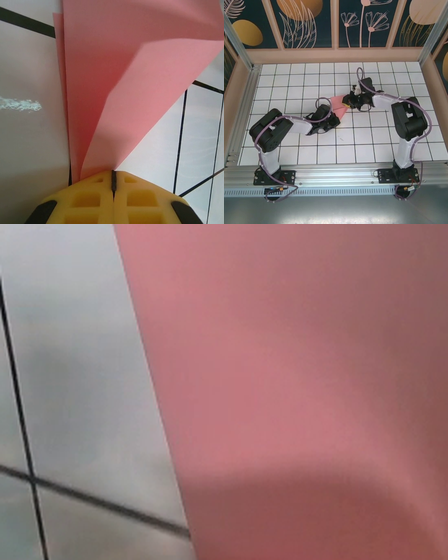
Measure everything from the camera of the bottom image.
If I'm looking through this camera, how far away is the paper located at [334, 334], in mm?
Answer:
I'd say 133 mm.
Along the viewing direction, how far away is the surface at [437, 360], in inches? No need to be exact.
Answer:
Close to 5 in.
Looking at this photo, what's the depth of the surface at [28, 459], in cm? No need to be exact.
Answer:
23 cm, roughly.
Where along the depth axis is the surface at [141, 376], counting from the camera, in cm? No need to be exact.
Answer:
Estimated at 18 cm.
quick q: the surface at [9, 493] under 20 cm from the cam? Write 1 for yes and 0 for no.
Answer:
0
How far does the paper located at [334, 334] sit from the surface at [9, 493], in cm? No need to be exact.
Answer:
The distance is about 17 cm.
